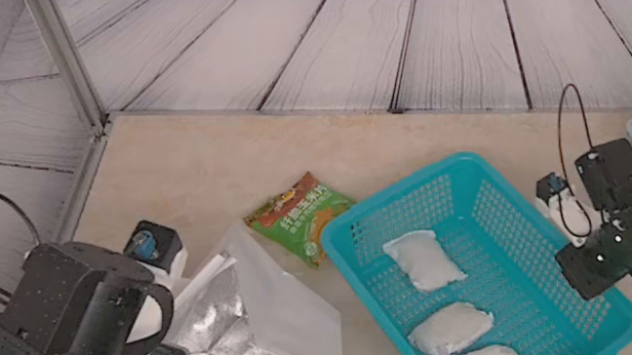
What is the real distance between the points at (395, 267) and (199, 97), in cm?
47.9
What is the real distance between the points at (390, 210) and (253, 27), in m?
0.38
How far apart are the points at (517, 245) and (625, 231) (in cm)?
30.9
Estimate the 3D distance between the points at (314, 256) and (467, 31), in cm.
42.3
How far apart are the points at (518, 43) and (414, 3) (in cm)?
18.2
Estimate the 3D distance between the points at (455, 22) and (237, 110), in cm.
41.3
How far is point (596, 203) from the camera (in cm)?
78.6
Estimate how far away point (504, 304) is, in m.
1.02
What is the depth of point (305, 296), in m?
0.87
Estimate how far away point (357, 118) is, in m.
1.24
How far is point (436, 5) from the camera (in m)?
1.11
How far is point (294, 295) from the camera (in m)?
0.87
